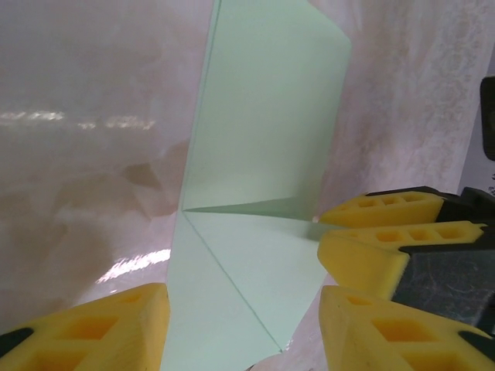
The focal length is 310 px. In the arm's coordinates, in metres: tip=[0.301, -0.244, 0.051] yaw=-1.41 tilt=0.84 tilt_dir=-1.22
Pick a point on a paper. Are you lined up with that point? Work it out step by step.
Paper: at (246, 273)
Going straight down, the gripper lands at: (173, 255)
Error right in the picture: about 0.040 m
Error up in the picture: about -0.028 m
Picture right, in the arm's axes = (cos(yaw), sin(yaw)) = (cos(-1.41), sin(-1.41)) = (0.160, -0.987)
Picture up, in the arm's axes = (-sin(yaw), cos(yaw)) = (0.987, 0.160)
Move = error right * picture right + error up * picture up = 0.040 * (0.160, -0.987) + (-0.028) * (0.987, 0.160) = (-0.021, -0.044) m
Goal = tip + move = (0.301, -0.244) + (-0.021, -0.044) = (0.280, -0.288) m
Distance to move = sqrt((-0.021)^2 + (-0.044)^2) = 0.049 m
Lined up (within 0.02 m)? 0.049 >= 0.02, so no
